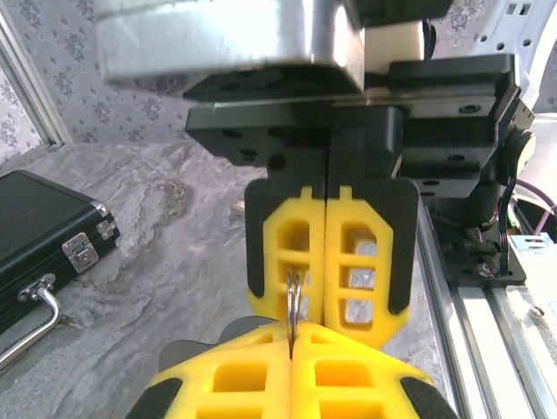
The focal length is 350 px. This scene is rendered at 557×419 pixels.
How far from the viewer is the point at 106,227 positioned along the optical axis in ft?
1.293

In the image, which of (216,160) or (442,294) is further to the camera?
(216,160)

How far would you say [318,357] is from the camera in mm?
71

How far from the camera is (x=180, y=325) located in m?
0.324

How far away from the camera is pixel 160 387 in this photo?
6.2 centimetres

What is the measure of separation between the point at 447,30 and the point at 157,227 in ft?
1.750

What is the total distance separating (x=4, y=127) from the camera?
689 mm

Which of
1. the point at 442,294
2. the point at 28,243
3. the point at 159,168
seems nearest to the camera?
the point at 442,294

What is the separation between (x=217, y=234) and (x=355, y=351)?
36.6 centimetres

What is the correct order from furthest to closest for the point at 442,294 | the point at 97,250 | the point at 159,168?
the point at 159,168 > the point at 97,250 > the point at 442,294

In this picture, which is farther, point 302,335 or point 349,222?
point 349,222

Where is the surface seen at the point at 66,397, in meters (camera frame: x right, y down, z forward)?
(-0.171, 0.151, 0.281)

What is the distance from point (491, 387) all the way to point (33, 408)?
353 millimetres

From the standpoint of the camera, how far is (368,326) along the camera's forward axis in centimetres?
10.6

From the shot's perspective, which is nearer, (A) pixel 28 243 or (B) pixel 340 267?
(B) pixel 340 267

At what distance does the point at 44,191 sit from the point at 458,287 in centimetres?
47.8

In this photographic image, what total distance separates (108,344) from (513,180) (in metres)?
0.405

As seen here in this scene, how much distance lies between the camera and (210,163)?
57.3 centimetres

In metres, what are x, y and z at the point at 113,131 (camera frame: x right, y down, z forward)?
(-0.366, -0.173, 0.776)

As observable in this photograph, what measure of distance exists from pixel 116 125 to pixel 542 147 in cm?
79.6

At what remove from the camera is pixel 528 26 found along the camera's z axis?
0.903ft

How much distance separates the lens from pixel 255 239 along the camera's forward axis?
112 mm

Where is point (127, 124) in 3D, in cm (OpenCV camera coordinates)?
(-32.7, -18.4, 76.0)
